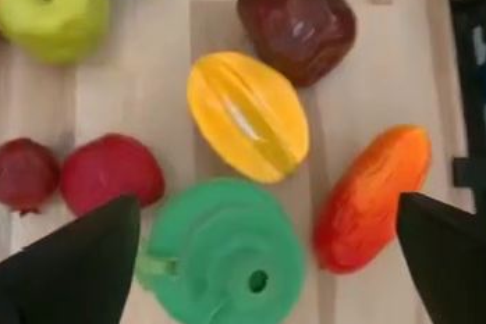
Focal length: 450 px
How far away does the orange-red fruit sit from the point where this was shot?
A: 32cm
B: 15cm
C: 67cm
A
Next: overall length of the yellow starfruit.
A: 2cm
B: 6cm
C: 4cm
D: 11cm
D
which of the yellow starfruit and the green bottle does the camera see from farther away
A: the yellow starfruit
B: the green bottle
A
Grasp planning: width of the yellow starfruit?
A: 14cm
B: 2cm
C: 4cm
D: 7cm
D
